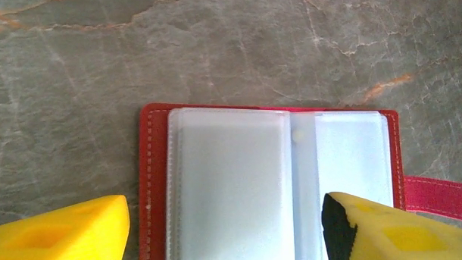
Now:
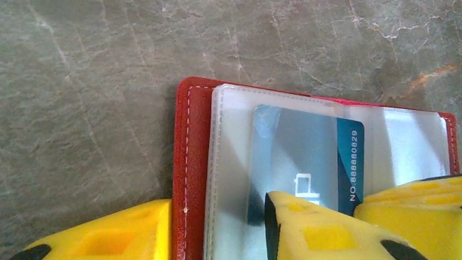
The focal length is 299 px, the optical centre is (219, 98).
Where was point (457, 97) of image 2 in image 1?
[412, 103]
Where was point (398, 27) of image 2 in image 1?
[357, 44]
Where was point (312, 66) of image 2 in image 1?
[274, 81]
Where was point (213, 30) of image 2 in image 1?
[189, 56]
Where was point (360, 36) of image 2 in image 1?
[320, 53]
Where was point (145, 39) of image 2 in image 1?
[133, 65]
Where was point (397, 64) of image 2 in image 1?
[354, 76]
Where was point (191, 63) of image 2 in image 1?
[170, 83]
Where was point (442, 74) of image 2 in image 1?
[399, 83]
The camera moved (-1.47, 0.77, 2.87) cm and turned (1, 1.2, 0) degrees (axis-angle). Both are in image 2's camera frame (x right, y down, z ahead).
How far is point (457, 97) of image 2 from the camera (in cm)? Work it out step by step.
Same point in image 1: (412, 103)
Lens distortion: small
Corrected for the turn = (412, 103) rotated by (-1, -1.2, 0) degrees = (403, 108)
Disparity in x = 403 - 457 = -54 px
Pixels from centre = 403 - 219 = 184 px
Depth = (focal length × move right - pixels from centre × move ahead) / disparity = (299 × (-1.47) - 184 × 2.87) / (-54) = (-439.53 - 528.08) / (-54) = -967.61 / (-54) = 17.9 cm
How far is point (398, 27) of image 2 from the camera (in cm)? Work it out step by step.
Same point in image 1: (357, 44)
Lens distortion: small
Corrected for the turn = (357, 44) rotated by (-1, -1.2, 0) degrees = (349, 50)
Disparity in x = 349 - 398 = -49 px
Pixels from centre = 349 - 219 = 130 px
Depth = (focal length × move right - pixels from centre × move ahead) / disparity = (299 × (-1.47) - 130 × 2.87) / (-49) = (-439.53 - 373.1) / (-49) = -812.63 / (-49) = 16.6 cm
